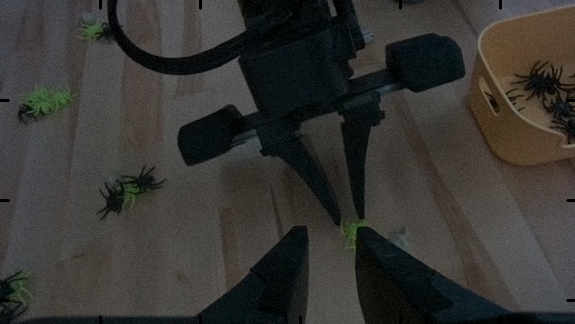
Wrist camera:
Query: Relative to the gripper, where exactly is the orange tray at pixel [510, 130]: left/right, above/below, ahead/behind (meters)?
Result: 0.129 right; 0.009 up; 0.137 forward
